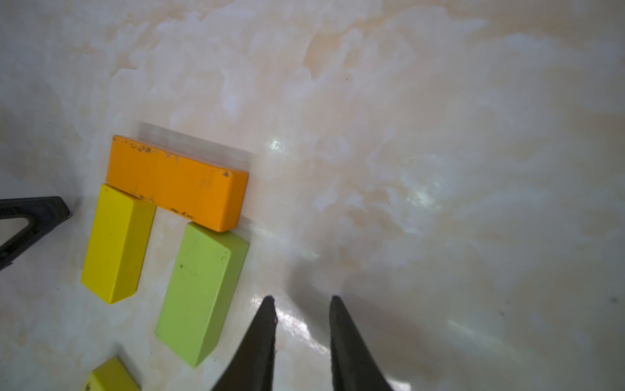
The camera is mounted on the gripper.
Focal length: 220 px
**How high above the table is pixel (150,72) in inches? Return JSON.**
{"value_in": 0}

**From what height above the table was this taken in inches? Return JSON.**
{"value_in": 4}

